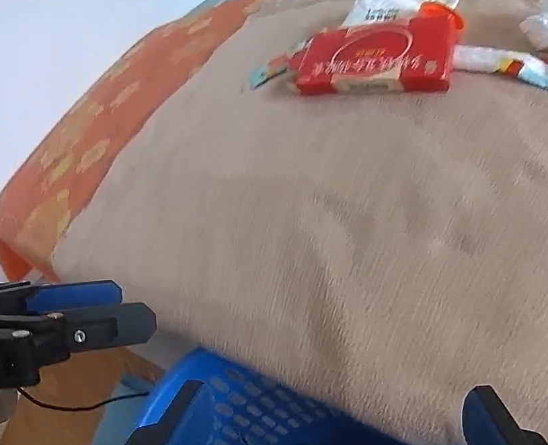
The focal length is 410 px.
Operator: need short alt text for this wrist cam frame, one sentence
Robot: A gripper near a beige cloth surface with a red packet and other small packaged items at the far end.
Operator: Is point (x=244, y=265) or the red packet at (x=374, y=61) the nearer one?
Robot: point (x=244, y=265)
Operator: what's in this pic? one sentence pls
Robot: A beige cloth with an orange patterned section beside it holds a red packet and some colourful wrappers, with a blue perforated plastic container below and dark gripper parts at the edges.
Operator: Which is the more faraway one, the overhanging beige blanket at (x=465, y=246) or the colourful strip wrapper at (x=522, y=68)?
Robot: the colourful strip wrapper
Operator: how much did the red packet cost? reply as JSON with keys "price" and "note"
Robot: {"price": null, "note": "can't tell the price from the photo"}
